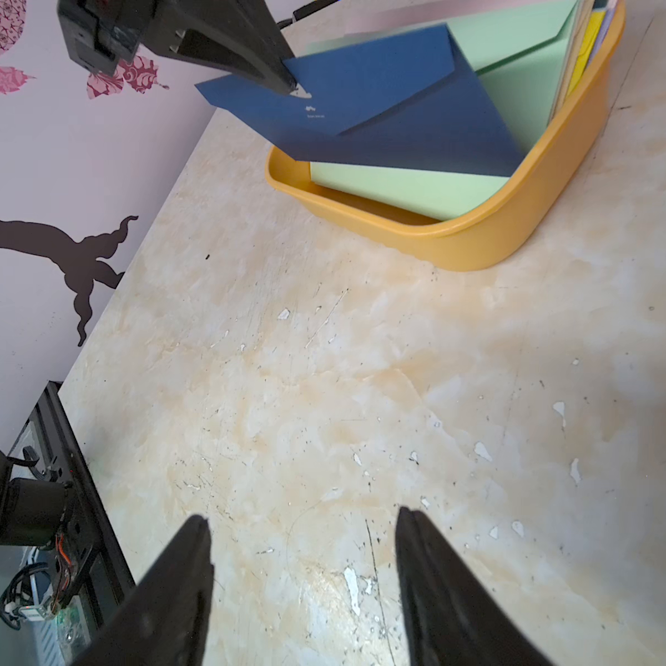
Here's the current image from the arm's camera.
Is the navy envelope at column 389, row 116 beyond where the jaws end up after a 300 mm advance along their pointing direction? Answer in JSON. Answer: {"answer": false}
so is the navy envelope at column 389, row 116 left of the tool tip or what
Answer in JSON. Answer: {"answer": false}
